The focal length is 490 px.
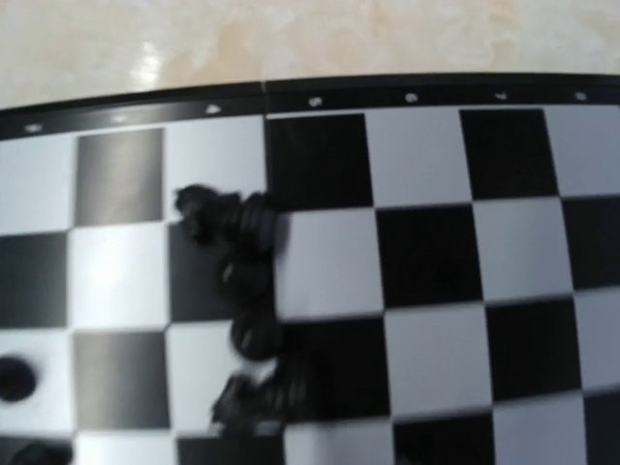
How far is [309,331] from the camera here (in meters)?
0.144

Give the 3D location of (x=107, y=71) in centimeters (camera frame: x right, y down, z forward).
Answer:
(-7.6, -6.2, 17.6)

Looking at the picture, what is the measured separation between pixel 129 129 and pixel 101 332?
0.215 ft

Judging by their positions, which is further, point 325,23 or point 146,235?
point 325,23

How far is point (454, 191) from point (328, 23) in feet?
0.269

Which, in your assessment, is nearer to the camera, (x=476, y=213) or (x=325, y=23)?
(x=476, y=213)

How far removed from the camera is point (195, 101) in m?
0.157

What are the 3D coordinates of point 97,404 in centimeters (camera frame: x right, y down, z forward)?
(-6.3, 5.2, 13.9)

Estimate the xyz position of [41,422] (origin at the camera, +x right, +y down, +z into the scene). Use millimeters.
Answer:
(-82, 59, 137)

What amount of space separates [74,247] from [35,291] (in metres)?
0.019

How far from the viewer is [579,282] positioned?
0.148 m

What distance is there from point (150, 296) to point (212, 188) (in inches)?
1.49

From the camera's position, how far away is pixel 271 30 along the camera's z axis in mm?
180

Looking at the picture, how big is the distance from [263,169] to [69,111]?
70 mm

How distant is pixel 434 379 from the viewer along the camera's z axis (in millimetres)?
142

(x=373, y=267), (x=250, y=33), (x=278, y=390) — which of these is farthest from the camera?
(x=250, y=33)

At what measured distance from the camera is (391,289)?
0.147 metres

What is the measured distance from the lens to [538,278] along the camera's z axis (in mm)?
148

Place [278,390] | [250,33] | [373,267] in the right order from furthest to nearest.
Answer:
[250,33] > [373,267] > [278,390]

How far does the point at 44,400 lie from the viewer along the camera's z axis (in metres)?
0.138

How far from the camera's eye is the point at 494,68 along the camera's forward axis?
17.9cm

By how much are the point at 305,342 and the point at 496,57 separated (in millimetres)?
130

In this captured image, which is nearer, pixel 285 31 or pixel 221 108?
pixel 221 108
